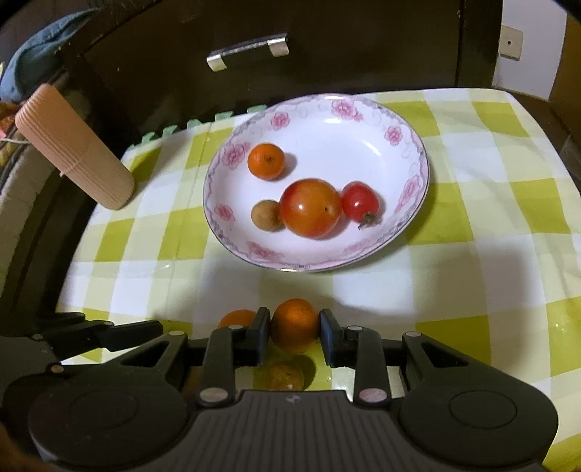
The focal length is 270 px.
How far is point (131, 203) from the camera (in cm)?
29.7
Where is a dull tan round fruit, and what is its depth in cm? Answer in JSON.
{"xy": [266, 215], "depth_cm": 20.0}
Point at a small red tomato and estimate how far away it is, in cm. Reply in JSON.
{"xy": [359, 201], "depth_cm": 18.1}
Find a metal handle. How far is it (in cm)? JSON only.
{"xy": [248, 52], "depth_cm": 22.4}
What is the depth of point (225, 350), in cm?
7.9
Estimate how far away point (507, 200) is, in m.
0.177
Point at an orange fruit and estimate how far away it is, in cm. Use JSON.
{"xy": [295, 324], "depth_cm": 13.1}
